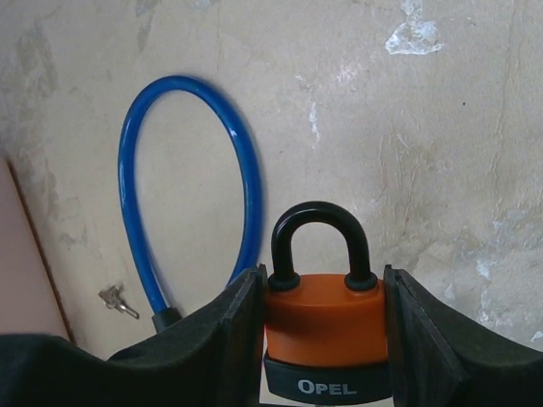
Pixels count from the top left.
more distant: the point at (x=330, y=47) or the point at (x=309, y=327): The point at (x=330, y=47)
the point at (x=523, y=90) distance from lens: 0.189 meters
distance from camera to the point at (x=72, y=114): 0.470 meters
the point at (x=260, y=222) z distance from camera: 0.319 meters
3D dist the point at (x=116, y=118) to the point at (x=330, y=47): 0.244 meters
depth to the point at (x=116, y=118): 0.419 meters
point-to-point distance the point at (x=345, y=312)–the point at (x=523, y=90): 0.147 meters
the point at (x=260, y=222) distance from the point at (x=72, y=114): 0.272 meters
